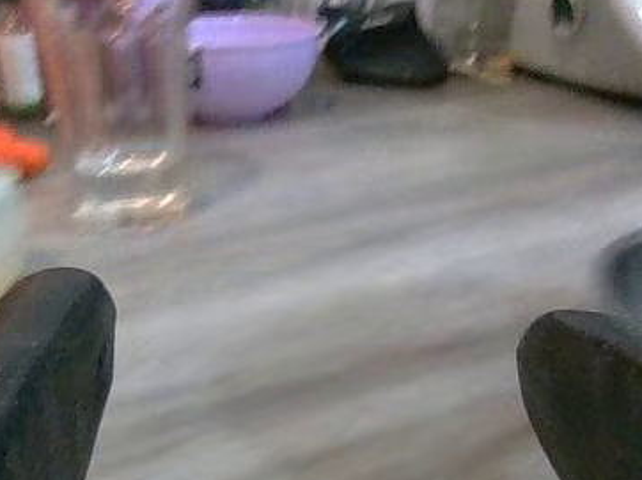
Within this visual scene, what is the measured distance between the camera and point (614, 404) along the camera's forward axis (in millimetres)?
84

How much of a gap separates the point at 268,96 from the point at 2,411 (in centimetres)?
48.0

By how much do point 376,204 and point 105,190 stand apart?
0.467 feet

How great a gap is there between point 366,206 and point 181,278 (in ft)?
0.397

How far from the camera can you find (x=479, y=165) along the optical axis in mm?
451

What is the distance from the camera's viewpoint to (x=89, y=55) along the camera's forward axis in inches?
12.52

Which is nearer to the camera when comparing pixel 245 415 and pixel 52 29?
pixel 245 415

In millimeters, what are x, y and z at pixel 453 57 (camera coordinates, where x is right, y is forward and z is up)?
(126, 705, 175)

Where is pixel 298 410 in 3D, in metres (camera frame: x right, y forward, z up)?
(-0.007, 0.231, -0.055)

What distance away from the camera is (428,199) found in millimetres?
399

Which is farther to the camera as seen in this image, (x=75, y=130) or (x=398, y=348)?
(x=75, y=130)

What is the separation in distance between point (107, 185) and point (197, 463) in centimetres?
18.3

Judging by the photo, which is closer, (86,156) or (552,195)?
(86,156)

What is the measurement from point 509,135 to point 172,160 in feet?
0.840

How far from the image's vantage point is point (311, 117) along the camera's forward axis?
55.6 cm

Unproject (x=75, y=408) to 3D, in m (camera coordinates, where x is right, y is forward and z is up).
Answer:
(-0.028, 0.080, -0.019)

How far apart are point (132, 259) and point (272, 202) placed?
0.304ft

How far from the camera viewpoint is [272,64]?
506 mm

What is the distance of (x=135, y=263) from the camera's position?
0.328 meters

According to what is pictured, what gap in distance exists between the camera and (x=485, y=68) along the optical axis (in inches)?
27.27

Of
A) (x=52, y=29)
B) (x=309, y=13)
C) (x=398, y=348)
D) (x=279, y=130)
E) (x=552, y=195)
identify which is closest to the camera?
(x=398, y=348)

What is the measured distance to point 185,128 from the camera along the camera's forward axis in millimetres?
366

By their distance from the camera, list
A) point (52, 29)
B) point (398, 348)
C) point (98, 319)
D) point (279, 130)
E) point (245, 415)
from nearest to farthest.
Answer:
1. point (98, 319)
2. point (245, 415)
3. point (398, 348)
4. point (52, 29)
5. point (279, 130)
